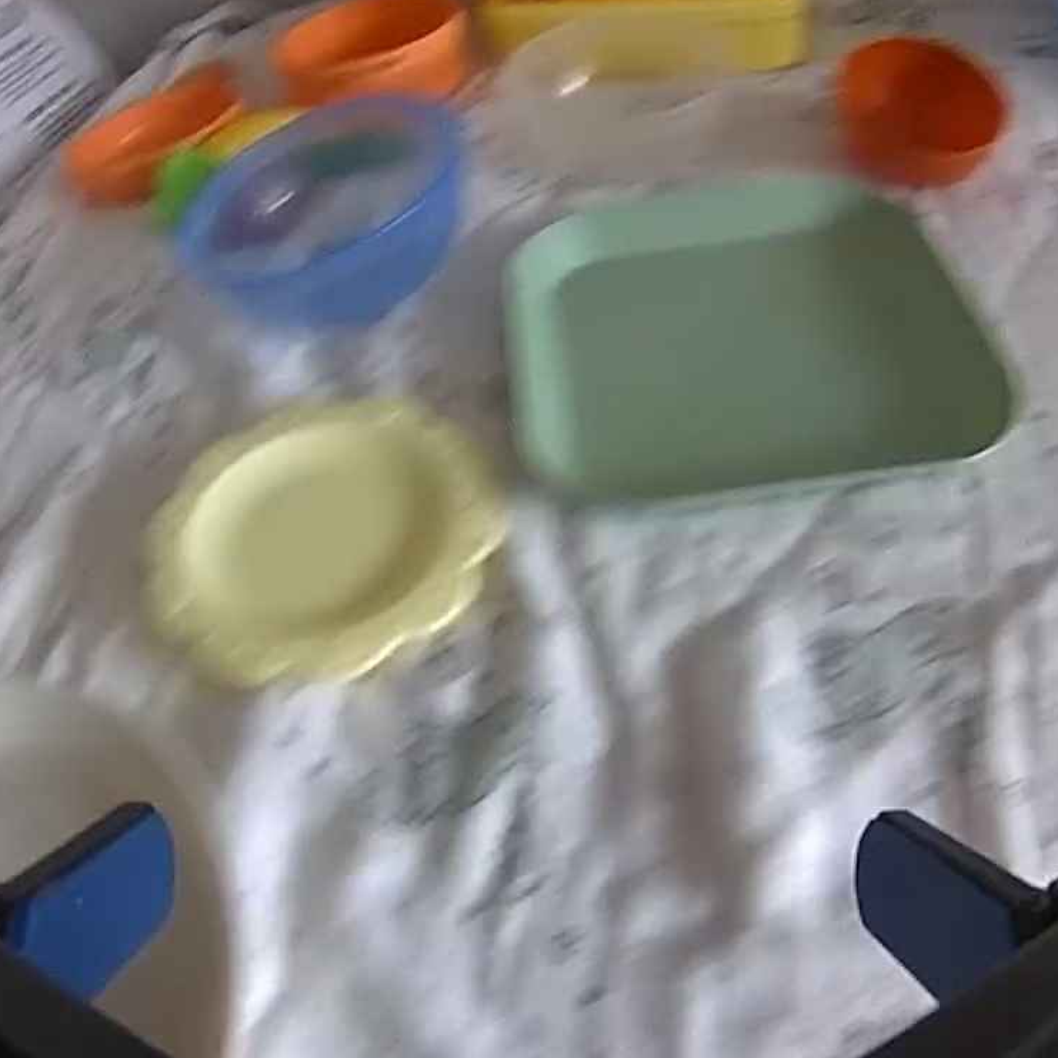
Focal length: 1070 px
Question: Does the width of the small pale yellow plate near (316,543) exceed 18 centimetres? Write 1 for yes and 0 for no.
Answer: 0

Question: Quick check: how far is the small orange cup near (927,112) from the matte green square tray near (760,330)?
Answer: 13.6 centimetres

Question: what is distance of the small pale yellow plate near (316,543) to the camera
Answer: 29.0 centimetres

